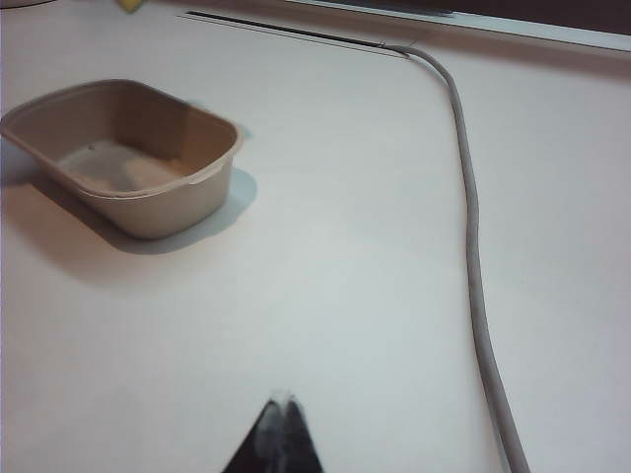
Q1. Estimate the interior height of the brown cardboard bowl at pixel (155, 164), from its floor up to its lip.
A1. 1.8 in

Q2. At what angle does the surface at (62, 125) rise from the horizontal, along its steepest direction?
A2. 76°

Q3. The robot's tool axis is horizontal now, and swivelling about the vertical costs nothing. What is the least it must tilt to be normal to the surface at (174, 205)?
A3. 18°

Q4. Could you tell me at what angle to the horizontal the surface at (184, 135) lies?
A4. 69°

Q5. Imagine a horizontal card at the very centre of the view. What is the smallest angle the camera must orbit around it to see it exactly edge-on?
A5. 41°

